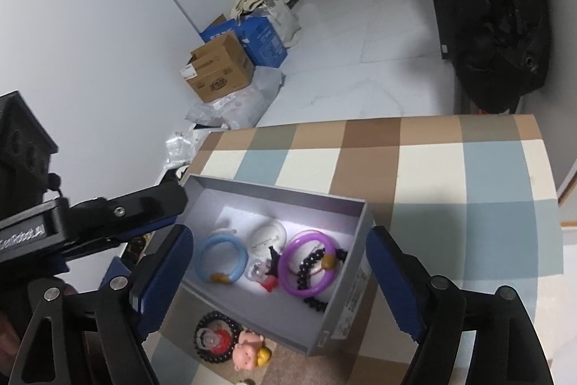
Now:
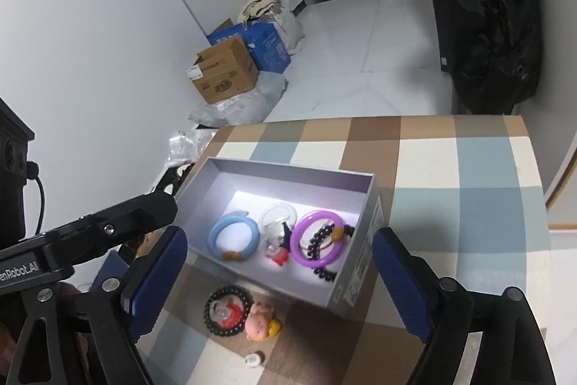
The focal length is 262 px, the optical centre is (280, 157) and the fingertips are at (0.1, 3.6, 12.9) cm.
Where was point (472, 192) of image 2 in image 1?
[481, 207]
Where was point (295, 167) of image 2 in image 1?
[278, 189]
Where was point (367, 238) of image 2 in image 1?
[359, 271]
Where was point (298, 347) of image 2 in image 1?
[289, 377]
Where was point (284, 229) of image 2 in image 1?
[271, 253]
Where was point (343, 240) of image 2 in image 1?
[334, 267]
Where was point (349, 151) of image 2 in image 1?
[344, 160]
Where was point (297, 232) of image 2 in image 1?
[286, 256]
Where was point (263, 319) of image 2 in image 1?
[251, 350]
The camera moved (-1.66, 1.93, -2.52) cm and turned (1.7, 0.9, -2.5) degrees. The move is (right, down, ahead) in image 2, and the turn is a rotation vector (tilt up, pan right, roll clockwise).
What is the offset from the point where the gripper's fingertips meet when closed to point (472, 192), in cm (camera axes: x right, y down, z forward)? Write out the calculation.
Same point in image 1: (481, 207)
Lens distortion: too large to triangulate
Depth ≈ 17.7 cm
Right of the camera ≈ 16.3 cm
Down from the camera ≈ 2.9 cm
From the fingertips = (right, down, depth) - fingertips = (16.3, 2.9, 17.7) - (0.1, 3.6, 12.9) = (16.2, -0.7, 4.8) cm
Between the fingers? no
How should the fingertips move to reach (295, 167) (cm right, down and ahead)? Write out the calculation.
Same point in image 1: (278, 189)
Lens distortion: small
Without the rotation = (278, 189) rotated by (-1.7, -0.9, 2.5) degrees = (272, 197)
Shift in y = 197 - 167 = 30 px
Pixels from centre = 197 - 157 = 40 px
Depth = (focal length · move down - pixels from centre · move ahead) / shift = (262 · 1.93 - 40 · (-2.52)) / 30 = (505.66 - (-100.8)) / 30 = 606.46 / 30 = 20.2 cm
Right of the camera = (x - centre x) · depth / focal length = (295 - 280) · 20.2 / 262 = 1.2 cm
Down from the camera = (y - centre y) · depth / focal length = (167 - 157) · 20.2 / 262 = 0.8 cm
From the fingertips = (right, down, depth) - fingertips = (1.2, 0.8, 20.2) - (0.1, 3.6, 12.9) = (1.1, -2.8, 7.3) cm
Between the fingers? no
